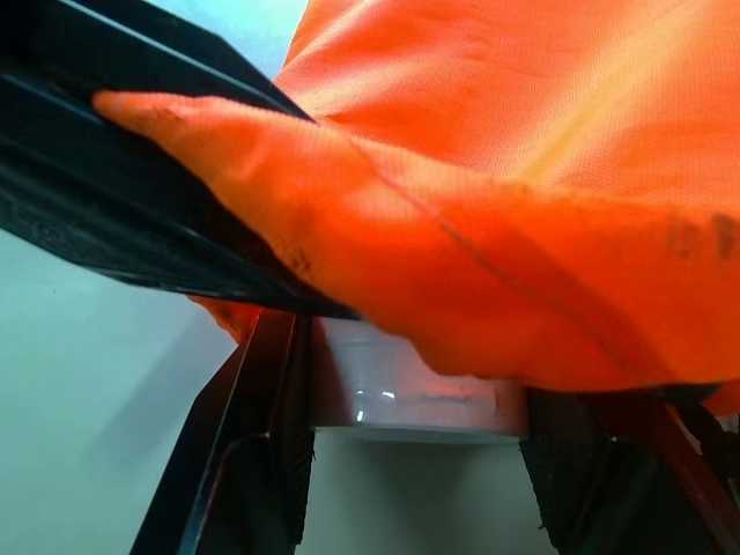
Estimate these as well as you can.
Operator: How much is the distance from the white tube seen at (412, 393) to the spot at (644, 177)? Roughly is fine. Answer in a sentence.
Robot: My estimate is 0.05 m.
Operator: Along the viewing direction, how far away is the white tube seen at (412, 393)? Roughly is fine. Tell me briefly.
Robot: 0.07 m.
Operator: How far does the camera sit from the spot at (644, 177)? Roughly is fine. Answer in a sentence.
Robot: The depth is 0.08 m.
